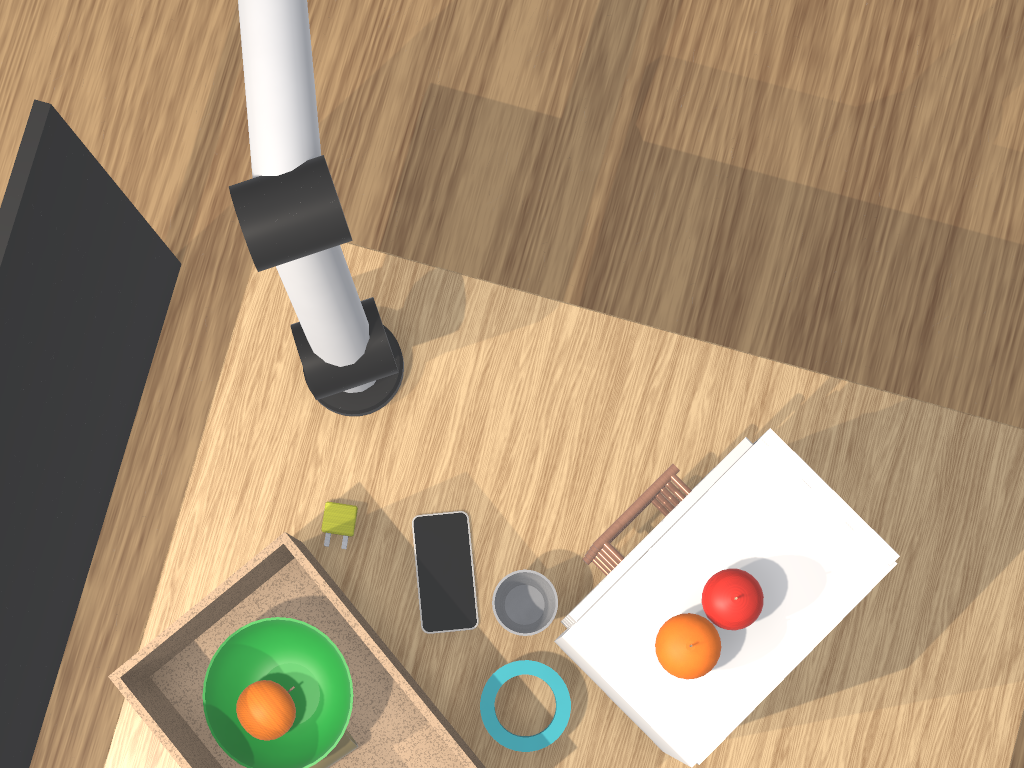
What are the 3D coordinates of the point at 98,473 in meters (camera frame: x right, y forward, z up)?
(-0.621, 3.391, -0.135)

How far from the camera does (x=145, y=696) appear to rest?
104.34 inches

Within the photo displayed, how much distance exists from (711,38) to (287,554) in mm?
1322

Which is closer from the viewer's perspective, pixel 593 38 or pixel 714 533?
pixel 714 533

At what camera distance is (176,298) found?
3577 millimetres

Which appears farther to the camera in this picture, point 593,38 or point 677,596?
point 593,38

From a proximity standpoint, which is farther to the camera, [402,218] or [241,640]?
[402,218]

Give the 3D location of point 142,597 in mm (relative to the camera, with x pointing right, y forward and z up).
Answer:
(-576, 3518, -333)

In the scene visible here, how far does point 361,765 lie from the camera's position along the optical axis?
278.5 centimetres

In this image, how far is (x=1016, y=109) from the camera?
3.616 metres

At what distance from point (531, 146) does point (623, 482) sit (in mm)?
931

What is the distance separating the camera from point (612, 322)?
285.7 centimetres

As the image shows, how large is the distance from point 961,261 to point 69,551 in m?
1.460

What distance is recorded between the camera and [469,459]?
283.6 cm

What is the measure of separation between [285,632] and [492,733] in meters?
0.280

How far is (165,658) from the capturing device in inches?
108.19

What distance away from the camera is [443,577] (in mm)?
2809
